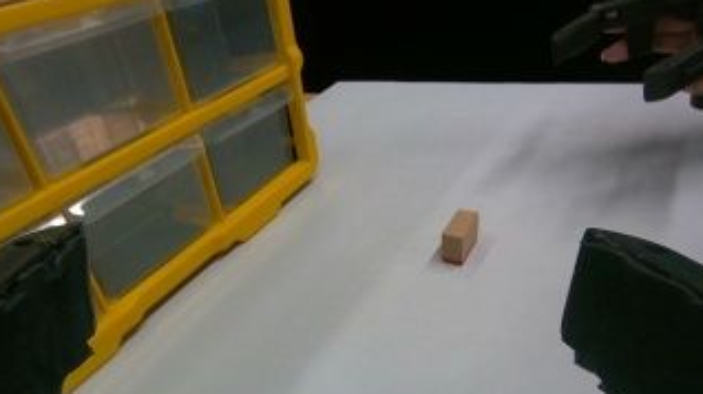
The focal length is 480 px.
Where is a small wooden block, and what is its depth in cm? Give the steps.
Pixel: (460, 233)
Endpoints: (455, 261), (464, 211)
Span in pixels = √((464 - 455)² + (261 - 211)²) = 51 px
Actual span ≈ 3.8 cm
Distance = focal length × actual span / span in pixels = 480 × 3.8 / 51 = 35.8 cm
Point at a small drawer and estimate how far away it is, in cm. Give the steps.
Pixel: (82, 69)
Endpoints: (70, 21), (109, 150)
Span in pixels = √((109 - 70)² + (150 - 21)²) = 135 px
Actual span ≈ 7.8 cm
Distance = focal length × actual span / span in pixels = 480 × 7.8 / 135 = 27.7 cm
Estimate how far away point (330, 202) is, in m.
0.447
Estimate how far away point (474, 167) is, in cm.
45.5
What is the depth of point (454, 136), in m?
0.519
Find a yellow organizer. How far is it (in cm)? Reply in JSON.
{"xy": [47, 94], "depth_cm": 27.3}
